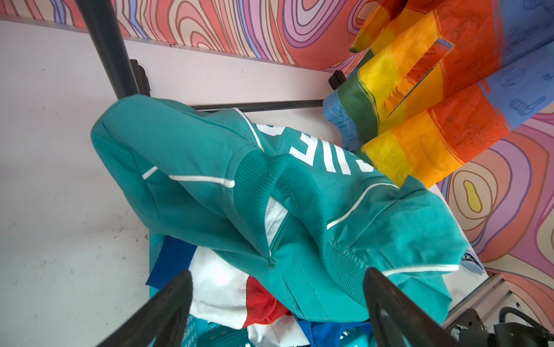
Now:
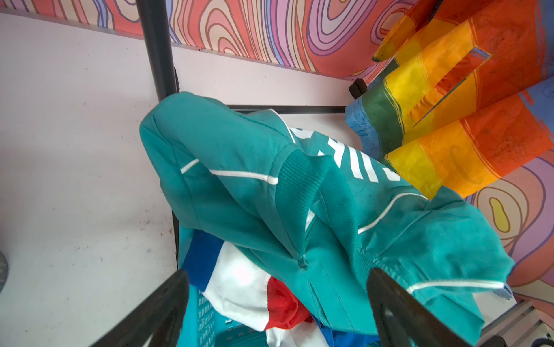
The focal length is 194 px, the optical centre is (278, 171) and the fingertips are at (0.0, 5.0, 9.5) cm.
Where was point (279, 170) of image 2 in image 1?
[235, 172]
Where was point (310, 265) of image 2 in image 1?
[282, 262]
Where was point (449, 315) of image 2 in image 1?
[421, 296]
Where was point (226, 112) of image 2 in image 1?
[181, 115]
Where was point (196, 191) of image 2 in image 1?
[161, 197]
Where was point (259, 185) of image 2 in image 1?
[218, 188]
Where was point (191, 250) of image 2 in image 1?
[161, 256]
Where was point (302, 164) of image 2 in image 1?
[257, 165]
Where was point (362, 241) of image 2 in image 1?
[334, 234]
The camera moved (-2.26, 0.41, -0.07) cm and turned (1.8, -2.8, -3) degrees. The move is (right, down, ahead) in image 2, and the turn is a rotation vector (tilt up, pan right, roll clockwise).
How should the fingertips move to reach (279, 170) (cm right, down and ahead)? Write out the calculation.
Same point in image 1: (235, 172)
Lens distortion: small
With the camera's turn undone = (235, 172) rotated by (-1.8, 2.8, 3) degrees = (245, 176)
Disparity in x = 245 - 279 = -34 px
Pixels from centre = 245 - 278 = -33 px
Depth = (focal length * move right - pixels from centre * move ahead) / disparity = (194 * (-2.26) - (-33) * (-0.07)) / (-34) = (-438.44 - 2.31) / (-34) = -440.75 / (-34) = 13.0 cm
Right of the camera = (x - centre x) * depth / focal length = (279 - 278) * 13.0 / 194 = 0.1 cm
Down from the camera = (y - centre y) * depth / focal length = (170 - 171) * 13.0 / 194 = -0.1 cm
From the fingertips = (right, down, depth) - fingertips = (0.1, -0.1, 13.0) - (0.0, 5.0, 9.5) = (0.1, -5.1, 3.5) cm
Is that point where the fingertips would close? no
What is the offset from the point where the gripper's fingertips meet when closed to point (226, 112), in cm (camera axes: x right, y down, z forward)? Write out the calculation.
Same point in image 1: (181, 115)
Lens distortion: small
With the camera's turn undone = (181, 115) rotated by (-1.8, 2.8, 3) degrees = (196, 118)
Disparity in x = 196 - 226 = -30 px
Pixels from centre = 196 - 278 = -82 px
Depth = (focal length * move right - pixels from centre * move ahead) / disparity = (194 * (-2.26) - (-82) * (-0.07)) / (-30) = (-438.44 - 5.74) / (-30) = -444.18 / (-30) = 14.8 cm
Right of the camera ≈ -4.0 cm
Down from the camera ≈ -4.2 cm
From the fingertips = (right, down, depth) - fingertips = (-4.0, -4.2, 14.8) - (0.0, 5.0, 9.5) = (-4.0, -9.2, 5.3) cm
Is that point where the fingertips would close? no
